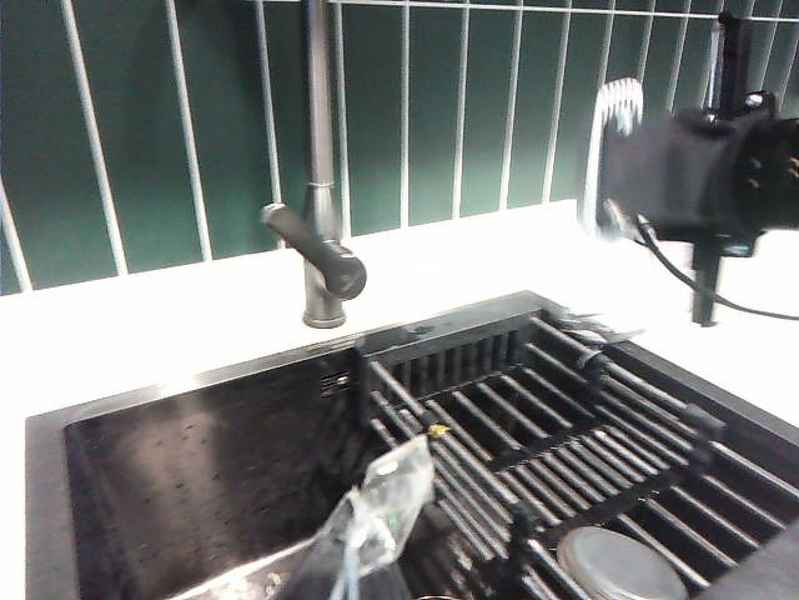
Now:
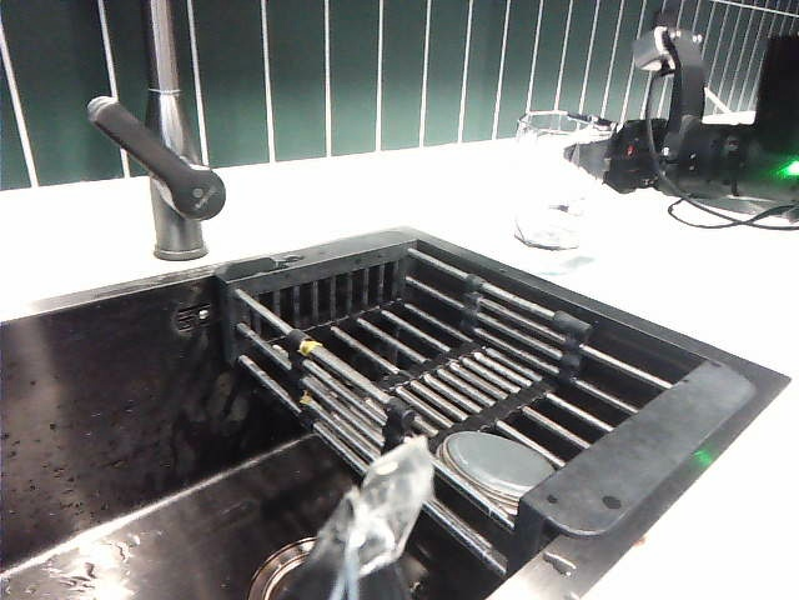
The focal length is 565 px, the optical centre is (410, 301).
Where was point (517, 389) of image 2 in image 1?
[642, 477]
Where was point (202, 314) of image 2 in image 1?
[342, 380]
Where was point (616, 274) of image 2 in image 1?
[753, 358]
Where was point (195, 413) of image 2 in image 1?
[330, 466]
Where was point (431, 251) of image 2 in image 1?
[554, 322]
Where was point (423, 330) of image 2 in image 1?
[544, 401]
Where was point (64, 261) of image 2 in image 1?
[228, 326]
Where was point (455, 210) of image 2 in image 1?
[578, 271]
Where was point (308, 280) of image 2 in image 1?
[436, 351]
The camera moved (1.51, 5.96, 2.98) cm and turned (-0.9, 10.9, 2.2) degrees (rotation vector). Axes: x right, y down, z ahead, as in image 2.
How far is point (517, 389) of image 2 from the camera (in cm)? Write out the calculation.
Match in image 1: (642, 477)
Lens distortion: small
With the camera's turn undone = (642, 477) rotated by (0.9, -10.9, -2.2) degrees = (529, 451)
Parallax in y = 451 - 389 = 62 px
Pixels from centre = 451 - 301 = 150 px
Depth = (focal length * move down - pixels from centre * move ahead) / parallax = (565 * 5.96 - 150 * 2.98) / 62 = (3367.4 - 447) / 62 = 2920.4 / 62 = 47.1 cm
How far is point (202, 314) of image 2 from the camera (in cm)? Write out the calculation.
Match in image 1: (342, 380)
Lens distortion: small
With the camera's turn undone = (342, 380) rotated by (0.9, -10.9, -2.2) degrees = (232, 379)
Parallax in y = 379 - 314 = 65 px
Pixels from centre = 379 - 301 = 78 px
Depth = (focal length * move down - pixels from centre * move ahead) / parallax = (565 * 5.96 - 78 * 2.98) / 65 = (3367.4 - 232.44) / 65 = 3134.96 / 65 = 48.2 cm
